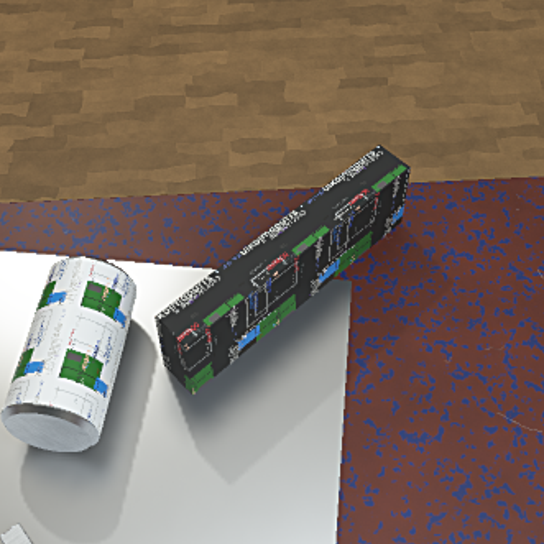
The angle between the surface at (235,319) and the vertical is 0 degrees.
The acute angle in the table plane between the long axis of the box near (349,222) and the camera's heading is 47 degrees.
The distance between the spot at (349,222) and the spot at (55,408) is 24.4 centimeters.
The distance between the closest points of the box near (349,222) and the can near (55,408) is 2.6 centimeters.
